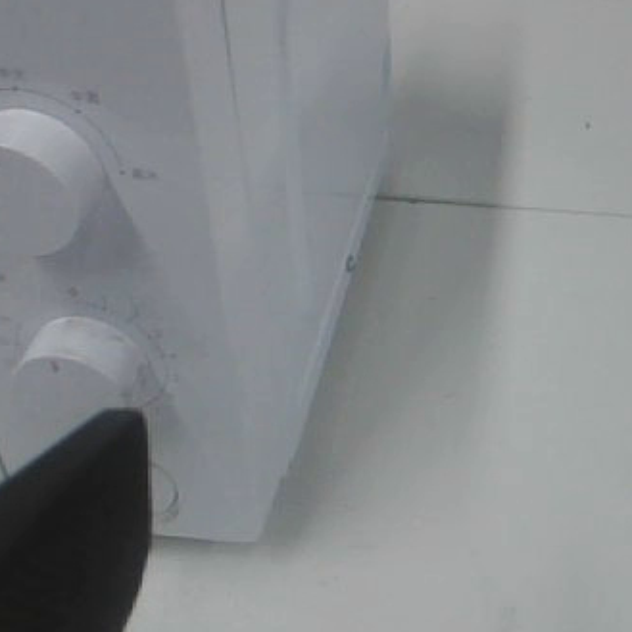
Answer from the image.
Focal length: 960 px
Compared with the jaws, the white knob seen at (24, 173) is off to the left.
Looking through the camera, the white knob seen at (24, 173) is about 24.6 centimeters away.
